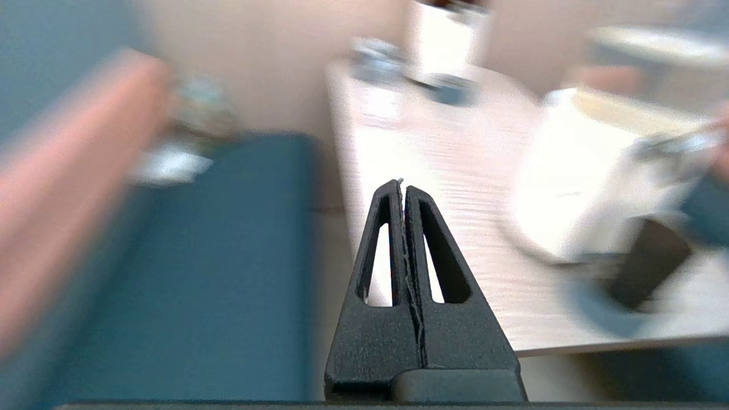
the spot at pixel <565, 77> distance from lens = 60.7 in
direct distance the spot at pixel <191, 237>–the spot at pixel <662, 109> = 40.4 in
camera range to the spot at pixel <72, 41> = 32.9 in
